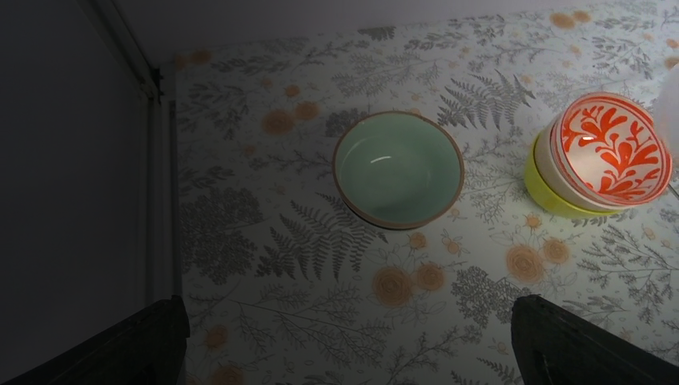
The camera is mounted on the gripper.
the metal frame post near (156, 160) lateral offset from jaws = left by 0.245 m
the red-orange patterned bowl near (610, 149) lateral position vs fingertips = right by 0.285 m
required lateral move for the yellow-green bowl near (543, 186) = right
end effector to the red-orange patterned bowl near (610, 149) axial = 0.286 m
